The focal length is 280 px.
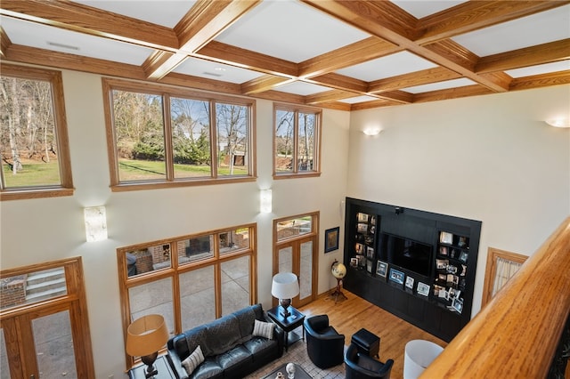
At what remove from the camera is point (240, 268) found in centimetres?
571

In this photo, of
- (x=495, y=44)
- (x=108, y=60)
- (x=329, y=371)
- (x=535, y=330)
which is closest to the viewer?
(x=535, y=330)

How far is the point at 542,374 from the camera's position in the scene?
0.49 metres

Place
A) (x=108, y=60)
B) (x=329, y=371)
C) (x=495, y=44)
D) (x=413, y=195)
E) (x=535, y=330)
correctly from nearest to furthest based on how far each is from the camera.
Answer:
(x=535, y=330)
(x=495, y=44)
(x=108, y=60)
(x=329, y=371)
(x=413, y=195)

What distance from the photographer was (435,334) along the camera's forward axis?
5742 millimetres

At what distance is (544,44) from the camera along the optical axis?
3.01 metres

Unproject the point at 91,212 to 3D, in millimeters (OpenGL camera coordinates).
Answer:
(-2654, -311, -3801)

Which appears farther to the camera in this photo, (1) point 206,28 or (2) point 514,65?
(2) point 514,65

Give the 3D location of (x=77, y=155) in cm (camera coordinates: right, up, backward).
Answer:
(-279, 46, -373)

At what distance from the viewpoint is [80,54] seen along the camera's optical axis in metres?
3.50

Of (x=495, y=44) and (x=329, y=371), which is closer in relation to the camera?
(x=495, y=44)

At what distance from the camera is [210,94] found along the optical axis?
4852 millimetres

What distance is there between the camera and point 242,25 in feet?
8.54

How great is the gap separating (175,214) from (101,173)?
1227 mm

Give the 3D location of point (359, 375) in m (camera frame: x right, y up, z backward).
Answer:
(1.10, -2.77, -4.12)

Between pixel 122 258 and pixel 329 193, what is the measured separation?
15.1 ft

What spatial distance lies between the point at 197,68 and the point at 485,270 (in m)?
5.92

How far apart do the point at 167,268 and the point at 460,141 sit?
5786 mm

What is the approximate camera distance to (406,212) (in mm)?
6059

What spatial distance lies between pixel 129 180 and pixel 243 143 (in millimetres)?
2129

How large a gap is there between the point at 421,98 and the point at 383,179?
1879mm

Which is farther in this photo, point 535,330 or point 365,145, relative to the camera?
point 365,145

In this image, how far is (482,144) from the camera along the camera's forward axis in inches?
193
